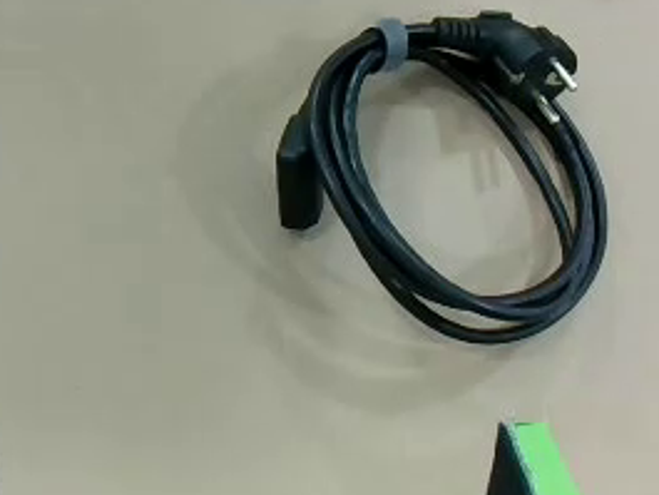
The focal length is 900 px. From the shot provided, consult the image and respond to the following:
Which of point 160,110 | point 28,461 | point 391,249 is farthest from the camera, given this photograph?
point 160,110

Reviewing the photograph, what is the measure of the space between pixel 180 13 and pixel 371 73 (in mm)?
92

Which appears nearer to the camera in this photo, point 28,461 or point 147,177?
point 28,461

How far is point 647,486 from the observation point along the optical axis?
0.378 metres

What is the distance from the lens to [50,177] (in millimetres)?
356

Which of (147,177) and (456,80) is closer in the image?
(147,177)

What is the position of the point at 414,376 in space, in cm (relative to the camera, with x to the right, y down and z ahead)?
(3.5, 5.3, 36.7)

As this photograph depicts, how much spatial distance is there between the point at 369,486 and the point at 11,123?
209 mm

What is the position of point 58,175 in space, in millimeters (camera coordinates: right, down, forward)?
(-110, -29, 357)

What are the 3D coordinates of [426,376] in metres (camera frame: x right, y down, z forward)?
(0.040, 0.053, 0.368)

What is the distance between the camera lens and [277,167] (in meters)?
0.382

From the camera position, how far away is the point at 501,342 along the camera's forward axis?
38.0 cm

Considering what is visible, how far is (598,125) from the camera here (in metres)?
0.434

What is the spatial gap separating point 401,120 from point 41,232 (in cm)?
16.7

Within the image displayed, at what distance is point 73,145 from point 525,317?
0.199m

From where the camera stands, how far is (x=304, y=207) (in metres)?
0.363

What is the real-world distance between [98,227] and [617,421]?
240mm

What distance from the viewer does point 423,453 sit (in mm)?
358

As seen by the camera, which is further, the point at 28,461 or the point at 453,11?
the point at 453,11

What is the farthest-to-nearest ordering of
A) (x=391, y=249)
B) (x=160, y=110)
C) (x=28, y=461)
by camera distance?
(x=160, y=110) > (x=391, y=249) > (x=28, y=461)

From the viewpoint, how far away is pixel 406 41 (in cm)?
38.4

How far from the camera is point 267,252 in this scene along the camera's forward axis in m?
0.369

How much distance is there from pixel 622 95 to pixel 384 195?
14.9 cm
